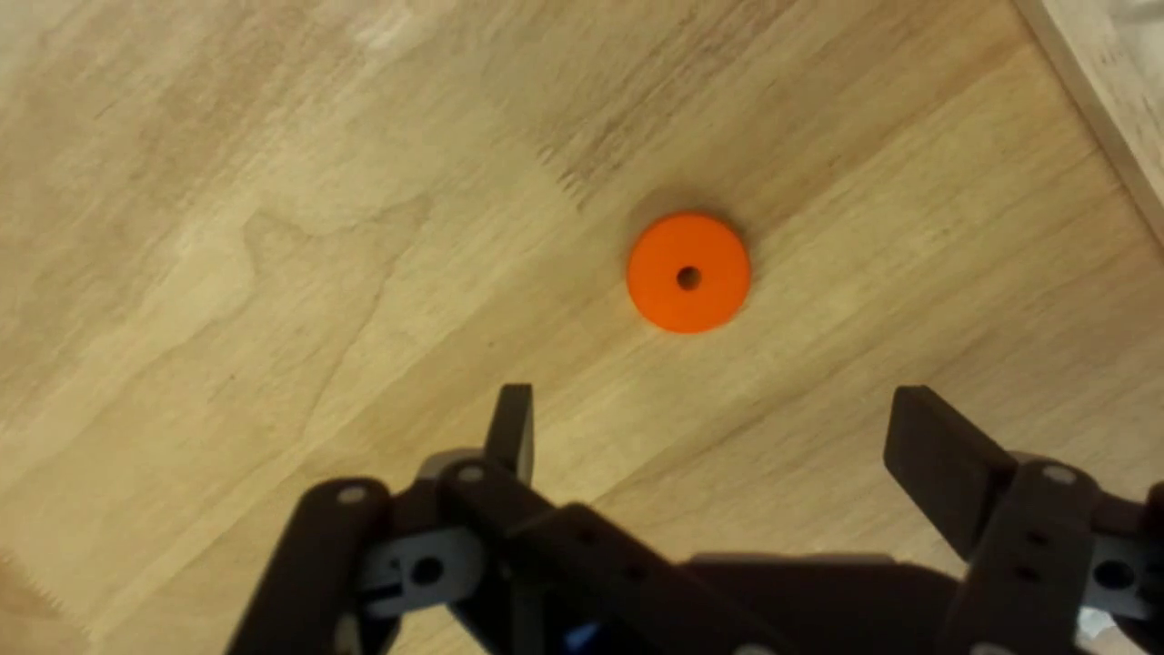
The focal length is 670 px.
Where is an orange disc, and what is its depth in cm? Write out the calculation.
Location: (688, 247)
Opposite edges: (627, 288), (748, 257)
Apparent size = sqrt((748 - 627)^2 + (288 - 257)^2) = 125 px
Physical size: about 3.6 cm
Depth = focal length * physical size / apparent size = 670 * 3.6 / 125 = 19.3 cm
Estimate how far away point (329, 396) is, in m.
0.232
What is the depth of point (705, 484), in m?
0.227
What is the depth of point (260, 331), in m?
0.228
